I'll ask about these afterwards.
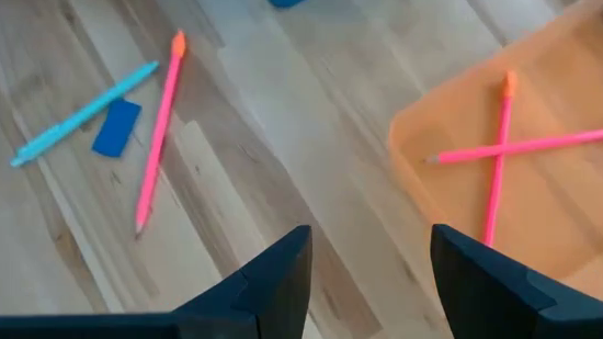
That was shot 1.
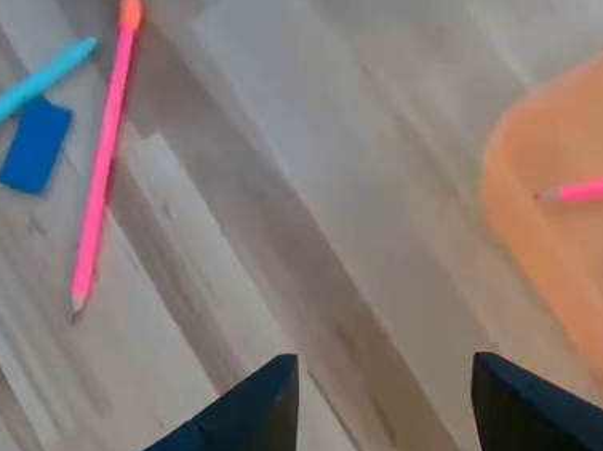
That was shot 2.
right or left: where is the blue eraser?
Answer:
Left
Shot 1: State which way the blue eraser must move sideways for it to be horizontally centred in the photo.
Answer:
Right
